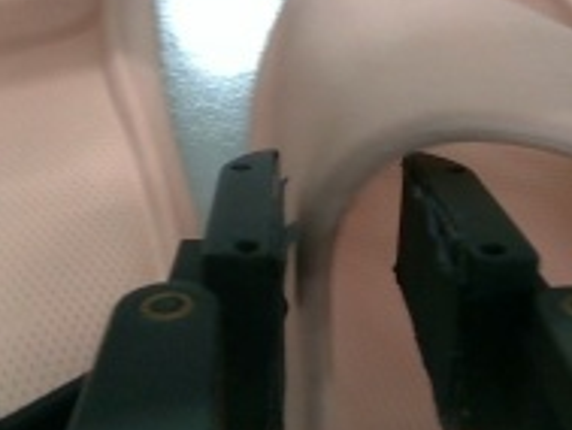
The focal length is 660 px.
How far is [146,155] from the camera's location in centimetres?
16.3

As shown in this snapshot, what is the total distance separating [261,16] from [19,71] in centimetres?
9.5

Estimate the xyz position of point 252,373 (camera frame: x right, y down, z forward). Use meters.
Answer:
(-0.004, 0.020, 0.082)

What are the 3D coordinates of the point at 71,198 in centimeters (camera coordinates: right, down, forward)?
(-4.9, -0.4, 15.2)

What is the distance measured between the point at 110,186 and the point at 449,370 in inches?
3.93

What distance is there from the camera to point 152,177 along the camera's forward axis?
0.525 feet

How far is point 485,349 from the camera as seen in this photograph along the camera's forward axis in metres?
0.081

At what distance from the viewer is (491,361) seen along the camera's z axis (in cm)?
8.1

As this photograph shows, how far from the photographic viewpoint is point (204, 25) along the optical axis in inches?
9.36

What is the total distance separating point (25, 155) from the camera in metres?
0.160

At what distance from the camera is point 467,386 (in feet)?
0.269

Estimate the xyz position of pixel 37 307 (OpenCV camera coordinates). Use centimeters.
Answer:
(-5.0, 1.9, 13.4)

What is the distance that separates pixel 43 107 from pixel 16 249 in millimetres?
47

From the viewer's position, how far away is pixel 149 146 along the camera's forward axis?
0.165 meters

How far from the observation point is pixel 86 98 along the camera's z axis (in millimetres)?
175
